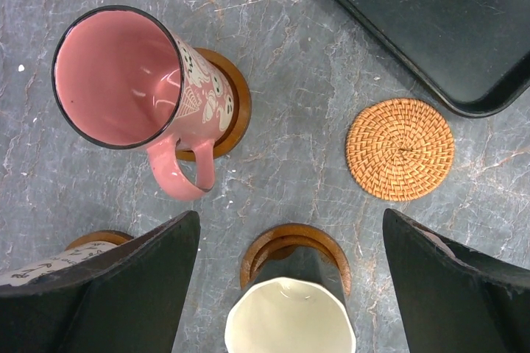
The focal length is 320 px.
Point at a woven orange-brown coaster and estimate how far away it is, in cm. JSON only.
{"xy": [400, 148], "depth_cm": 29.7}
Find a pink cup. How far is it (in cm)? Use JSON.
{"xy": [115, 77], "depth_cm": 24.3}
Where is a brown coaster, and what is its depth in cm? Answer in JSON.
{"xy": [297, 237], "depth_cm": 30.8}
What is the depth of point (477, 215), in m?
0.302
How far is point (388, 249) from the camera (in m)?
0.140
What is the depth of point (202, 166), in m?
0.260
